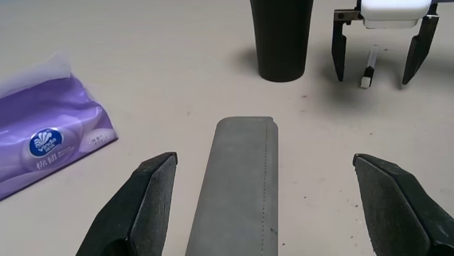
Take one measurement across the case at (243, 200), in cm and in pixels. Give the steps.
True size ~ 5.6 cm
Edge pixels: (198, 200), (277, 201)
Size in pixels = sqrt((277 - 198)**2 + (201 - 200)**2) = 79 px
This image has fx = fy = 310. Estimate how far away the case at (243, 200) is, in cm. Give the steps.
Depth = focal length * true size / size in pixels = 310 * 5.6 / 79 = 22.0 cm
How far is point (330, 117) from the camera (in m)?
0.323
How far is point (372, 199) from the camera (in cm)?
10.2
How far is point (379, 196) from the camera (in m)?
0.097
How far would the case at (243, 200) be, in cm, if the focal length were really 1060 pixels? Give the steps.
Depth = focal length * true size / size in pixels = 1060 * 5.6 / 79 = 75.1 cm
